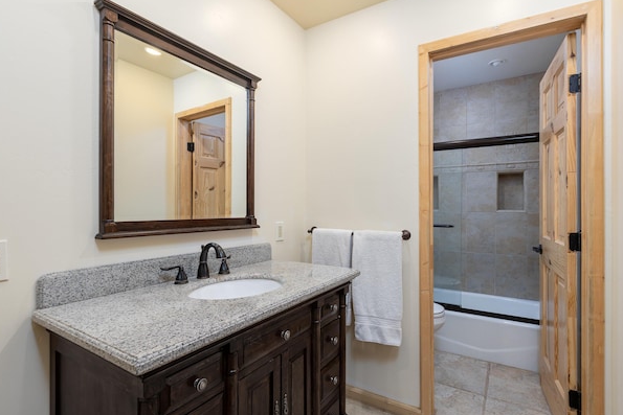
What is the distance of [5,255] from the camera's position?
957 mm

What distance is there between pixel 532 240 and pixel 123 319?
3.37 m

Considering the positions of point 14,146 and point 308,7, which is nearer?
point 14,146

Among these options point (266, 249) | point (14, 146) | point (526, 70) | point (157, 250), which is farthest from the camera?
point (526, 70)

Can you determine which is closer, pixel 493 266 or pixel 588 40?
pixel 588 40

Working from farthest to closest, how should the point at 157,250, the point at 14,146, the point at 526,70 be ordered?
the point at 526,70 > the point at 157,250 > the point at 14,146

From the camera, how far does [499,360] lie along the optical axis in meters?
2.36

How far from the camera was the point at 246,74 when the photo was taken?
1737mm

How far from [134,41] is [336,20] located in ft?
4.40

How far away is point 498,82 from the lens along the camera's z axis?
3.02 metres

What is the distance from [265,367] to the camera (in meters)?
1.06

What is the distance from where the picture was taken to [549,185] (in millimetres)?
1909

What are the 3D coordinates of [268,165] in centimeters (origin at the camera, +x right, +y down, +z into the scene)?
(-26, -26, 192)

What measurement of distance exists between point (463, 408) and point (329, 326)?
1165mm

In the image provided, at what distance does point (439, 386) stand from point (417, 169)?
1499mm

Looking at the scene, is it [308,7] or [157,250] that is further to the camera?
[308,7]

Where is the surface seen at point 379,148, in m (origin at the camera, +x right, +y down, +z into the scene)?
(0.42, -0.36, 1.91)

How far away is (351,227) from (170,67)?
1.30 m

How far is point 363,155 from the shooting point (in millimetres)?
1965

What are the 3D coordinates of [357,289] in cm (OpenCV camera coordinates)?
(28, 49, 186)

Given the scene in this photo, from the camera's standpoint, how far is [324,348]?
139cm

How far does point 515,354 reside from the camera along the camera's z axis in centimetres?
231

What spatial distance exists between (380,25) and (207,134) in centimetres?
126
